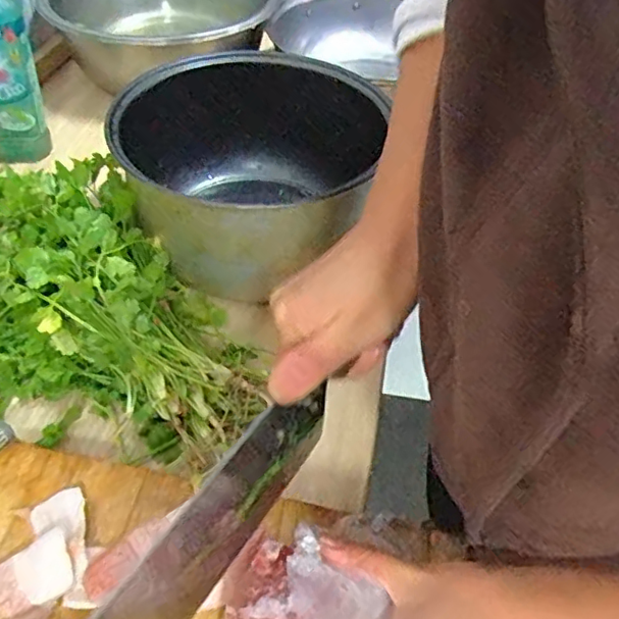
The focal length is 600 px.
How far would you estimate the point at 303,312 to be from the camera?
11.64 inches

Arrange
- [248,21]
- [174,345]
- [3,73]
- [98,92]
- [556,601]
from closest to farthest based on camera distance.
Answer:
[556,601]
[174,345]
[3,73]
[248,21]
[98,92]

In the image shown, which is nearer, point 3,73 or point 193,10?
point 3,73

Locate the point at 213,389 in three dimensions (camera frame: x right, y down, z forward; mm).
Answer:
(-65, 53, 404)

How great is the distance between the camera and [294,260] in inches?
17.83

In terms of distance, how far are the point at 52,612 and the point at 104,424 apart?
0.430 ft

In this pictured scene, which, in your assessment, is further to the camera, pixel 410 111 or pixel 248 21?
pixel 248 21

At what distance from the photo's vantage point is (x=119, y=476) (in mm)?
377

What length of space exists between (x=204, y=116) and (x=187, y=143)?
0.102 feet

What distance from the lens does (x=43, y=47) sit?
2.346ft

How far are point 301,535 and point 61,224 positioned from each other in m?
0.28

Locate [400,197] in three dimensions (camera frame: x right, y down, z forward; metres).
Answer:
(0.047, -0.059, 0.313)

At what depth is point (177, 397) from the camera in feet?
1.30

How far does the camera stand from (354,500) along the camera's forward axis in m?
0.39

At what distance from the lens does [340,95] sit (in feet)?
2.02

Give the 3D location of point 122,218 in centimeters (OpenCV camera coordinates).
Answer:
(-14.7, -7.1, 45.9)

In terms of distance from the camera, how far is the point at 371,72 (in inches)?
32.38

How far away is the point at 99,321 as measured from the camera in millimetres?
420

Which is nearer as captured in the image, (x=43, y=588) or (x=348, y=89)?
(x=43, y=588)

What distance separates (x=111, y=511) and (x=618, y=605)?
0.26 meters

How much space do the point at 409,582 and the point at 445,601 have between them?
19mm

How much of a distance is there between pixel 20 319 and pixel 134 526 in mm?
183

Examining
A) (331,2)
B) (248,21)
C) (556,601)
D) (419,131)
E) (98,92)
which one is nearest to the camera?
(556,601)
